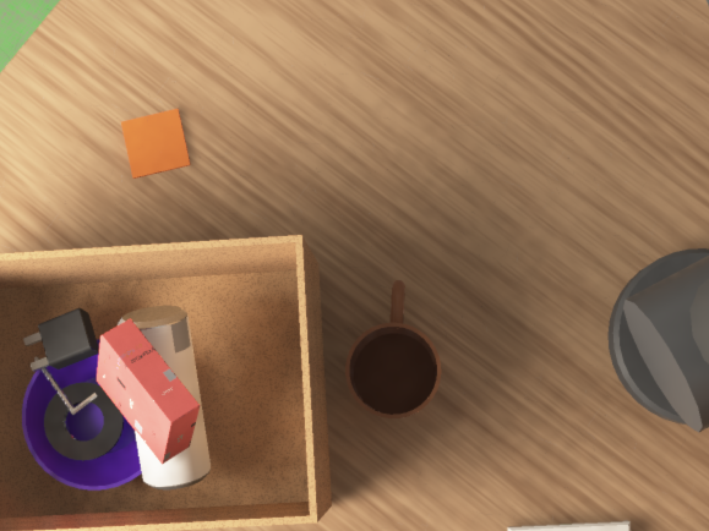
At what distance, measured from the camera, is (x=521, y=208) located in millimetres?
1081

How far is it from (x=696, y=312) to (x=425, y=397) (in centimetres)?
26.5

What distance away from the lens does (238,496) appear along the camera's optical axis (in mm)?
1060

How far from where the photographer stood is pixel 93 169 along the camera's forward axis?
1.100 m

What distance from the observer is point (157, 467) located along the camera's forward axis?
0.984 meters

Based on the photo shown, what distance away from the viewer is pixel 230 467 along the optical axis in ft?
3.486

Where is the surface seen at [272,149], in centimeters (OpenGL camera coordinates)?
(-6.9, 9.8, -109.5)

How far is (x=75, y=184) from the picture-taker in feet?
3.605

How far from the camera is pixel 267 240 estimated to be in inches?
35.99

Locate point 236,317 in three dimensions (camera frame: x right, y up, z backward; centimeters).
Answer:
(-9.8, -4.3, -107.7)

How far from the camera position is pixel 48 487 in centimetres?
106.7

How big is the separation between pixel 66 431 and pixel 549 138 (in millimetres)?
465

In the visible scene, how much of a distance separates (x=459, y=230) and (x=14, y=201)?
0.378 m

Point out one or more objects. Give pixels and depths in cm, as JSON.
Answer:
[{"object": "plug", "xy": [65, 340], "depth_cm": 102.2}, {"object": "box", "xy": [146, 390], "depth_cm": 92.0}, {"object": "tile", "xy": [156, 143], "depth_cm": 109.6}]
